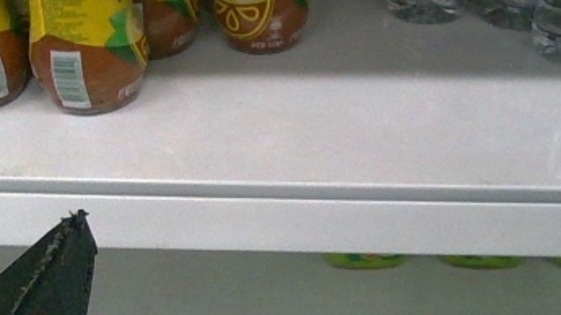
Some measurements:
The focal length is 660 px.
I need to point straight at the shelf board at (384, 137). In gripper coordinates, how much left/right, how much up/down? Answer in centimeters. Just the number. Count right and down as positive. (4.2, 14.1)
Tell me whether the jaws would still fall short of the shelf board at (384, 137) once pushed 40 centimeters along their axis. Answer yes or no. no
